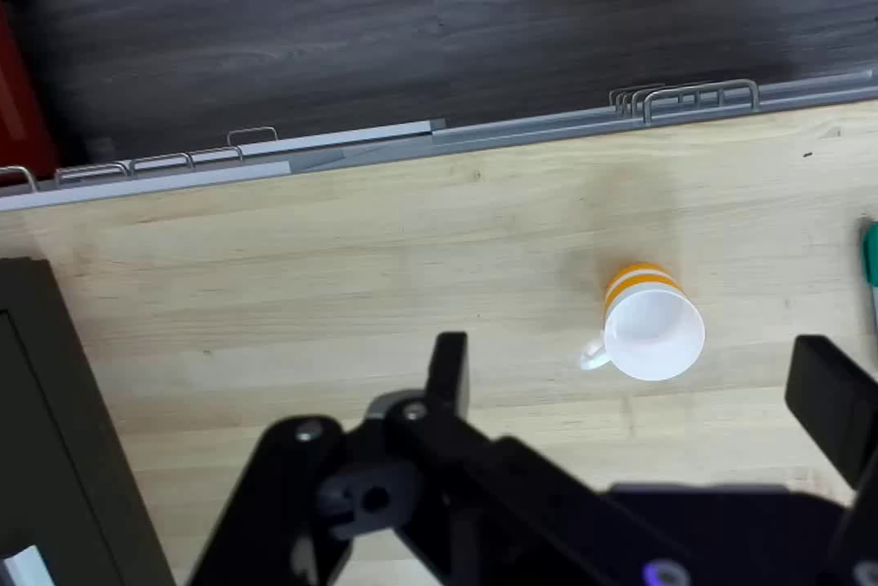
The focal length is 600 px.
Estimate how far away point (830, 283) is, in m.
0.50
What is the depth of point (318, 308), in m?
0.55
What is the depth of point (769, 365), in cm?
52.6
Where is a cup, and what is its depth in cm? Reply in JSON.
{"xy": [650, 338], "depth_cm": 46.1}
